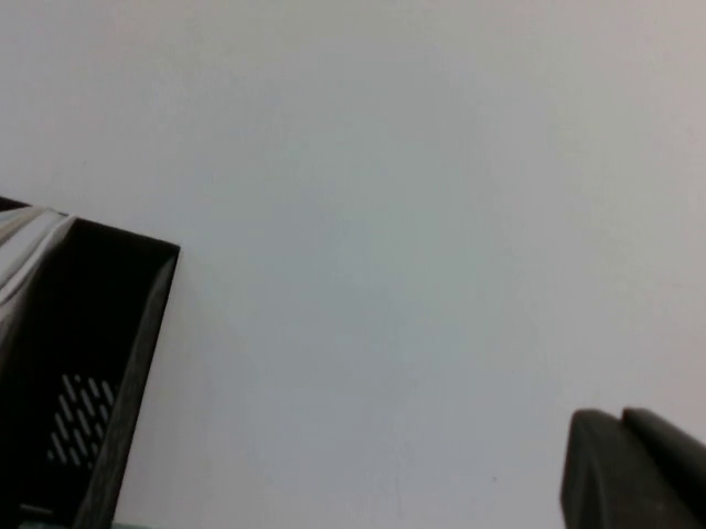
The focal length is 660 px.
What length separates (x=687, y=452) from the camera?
0.096 m

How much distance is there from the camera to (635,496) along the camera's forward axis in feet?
0.280

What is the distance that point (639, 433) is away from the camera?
10.2cm

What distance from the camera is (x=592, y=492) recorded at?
0.100m

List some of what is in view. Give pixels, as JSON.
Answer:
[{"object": "holder", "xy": [111, 332]}]
